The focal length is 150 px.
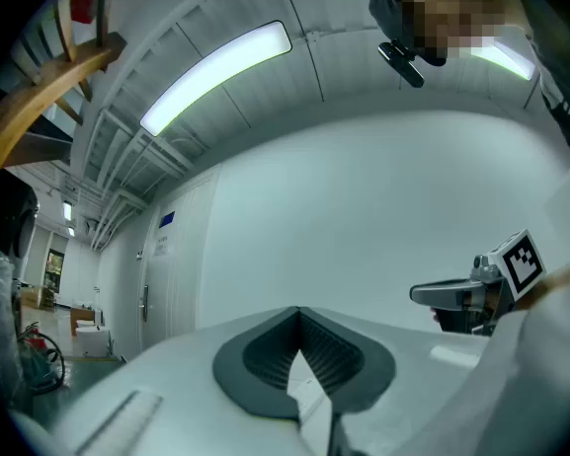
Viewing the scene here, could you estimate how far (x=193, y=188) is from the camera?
46.90 inches

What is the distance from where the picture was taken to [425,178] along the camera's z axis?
495 millimetres

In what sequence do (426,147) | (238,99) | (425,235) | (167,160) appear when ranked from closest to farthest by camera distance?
1. (425,235)
2. (426,147)
3. (238,99)
4. (167,160)

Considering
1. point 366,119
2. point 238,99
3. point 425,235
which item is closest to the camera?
point 425,235

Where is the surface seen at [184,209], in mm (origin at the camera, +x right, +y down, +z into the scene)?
(-845, -156, 1133)

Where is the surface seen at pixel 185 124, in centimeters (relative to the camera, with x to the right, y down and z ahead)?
(-94.1, -96.1, 110.6)

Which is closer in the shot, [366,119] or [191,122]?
[366,119]

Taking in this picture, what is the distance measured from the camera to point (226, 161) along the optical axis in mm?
1125

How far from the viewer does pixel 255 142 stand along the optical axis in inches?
41.93

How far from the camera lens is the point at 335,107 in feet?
2.927

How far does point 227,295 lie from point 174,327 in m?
0.566

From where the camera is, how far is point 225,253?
0.780 meters

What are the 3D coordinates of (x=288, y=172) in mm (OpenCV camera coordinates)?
(20, -313, 807)

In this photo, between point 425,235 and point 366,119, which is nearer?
point 425,235

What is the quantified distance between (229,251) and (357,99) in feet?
4.532

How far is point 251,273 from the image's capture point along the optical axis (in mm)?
676

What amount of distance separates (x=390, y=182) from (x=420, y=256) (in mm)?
343

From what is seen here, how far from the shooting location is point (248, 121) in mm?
1178

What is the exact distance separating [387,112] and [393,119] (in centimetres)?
10.2

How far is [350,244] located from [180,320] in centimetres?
108.5

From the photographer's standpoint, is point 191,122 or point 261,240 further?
point 191,122

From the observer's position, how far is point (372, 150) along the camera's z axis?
0.649 meters

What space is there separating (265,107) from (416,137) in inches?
44.86
